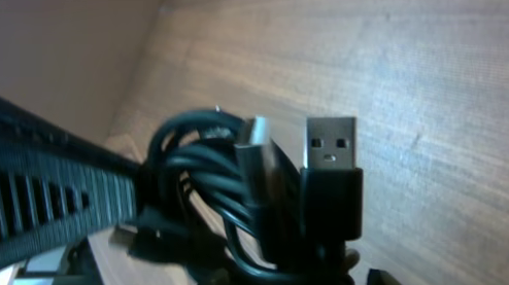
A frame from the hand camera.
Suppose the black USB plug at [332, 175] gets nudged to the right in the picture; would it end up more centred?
No
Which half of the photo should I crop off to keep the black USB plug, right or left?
Left
